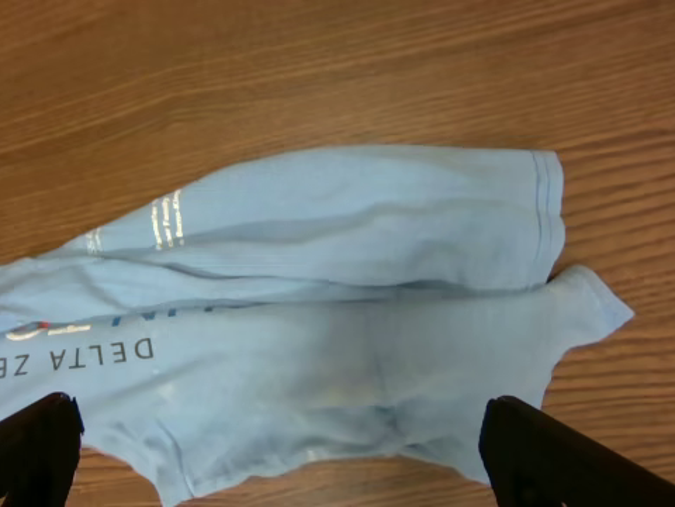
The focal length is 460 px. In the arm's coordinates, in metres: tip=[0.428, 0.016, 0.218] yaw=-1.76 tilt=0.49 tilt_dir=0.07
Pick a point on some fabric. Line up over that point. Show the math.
Fabric: pixel (294, 318)
Spot straight below the gripper: (325, 316)
Gap right in the picture: about -0.021 m
Gap up in the picture: about -0.002 m
Picture right, in the arm's axes = (cos(yaw), sin(yaw)) = (cos(-1.76), sin(-1.76)) = (-0.188, -0.982)
Picture up, in the arm's axes = (-sin(yaw), cos(yaw)) = (0.982, -0.188)
Move = gap right * picture right + gap up * picture up = -0.021 * (-0.188, -0.982) + (-0.002) * (0.982, -0.188) = (0.002, 0.021) m
Goal = tip + move = (0.428, 0.016) + (0.002, 0.021) = (0.430, 0.037) m
Length of the move = sqrt(0.002^2 + 0.021^2) = 0.021 m
Already lined up (within 0.02 m)? 0.021 >= 0.02, so no
